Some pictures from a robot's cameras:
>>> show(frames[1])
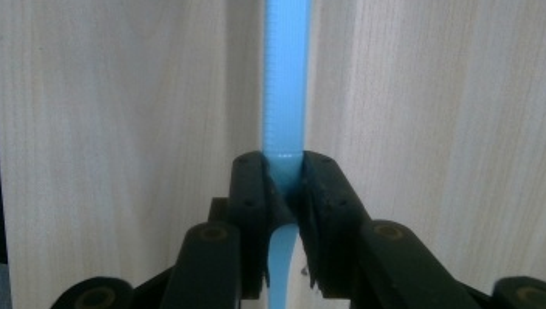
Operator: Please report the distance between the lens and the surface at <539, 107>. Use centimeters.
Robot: 14.9 cm.
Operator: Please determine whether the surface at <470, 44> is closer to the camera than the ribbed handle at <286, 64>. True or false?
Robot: False.
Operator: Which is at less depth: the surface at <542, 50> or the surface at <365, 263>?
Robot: The surface at <365, 263>.
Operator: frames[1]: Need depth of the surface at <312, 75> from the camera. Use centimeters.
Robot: 13.9 cm.
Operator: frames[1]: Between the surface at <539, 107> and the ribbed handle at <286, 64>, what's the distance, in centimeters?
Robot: 12.6 cm.
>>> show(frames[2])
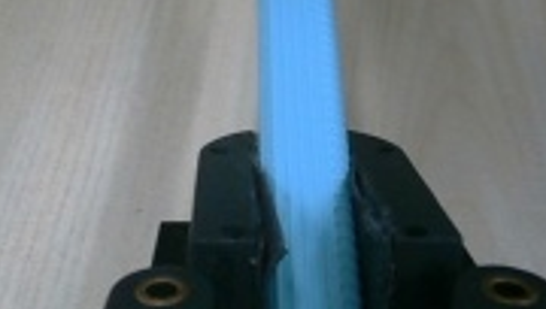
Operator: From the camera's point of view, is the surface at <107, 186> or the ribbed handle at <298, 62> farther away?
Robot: The surface at <107, 186>.
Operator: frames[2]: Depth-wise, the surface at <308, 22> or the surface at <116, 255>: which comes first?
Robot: The surface at <308, 22>.
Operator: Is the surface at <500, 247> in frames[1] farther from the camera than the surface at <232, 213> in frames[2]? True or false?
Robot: True.
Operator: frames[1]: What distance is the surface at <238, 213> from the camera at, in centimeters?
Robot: 6.7 cm.
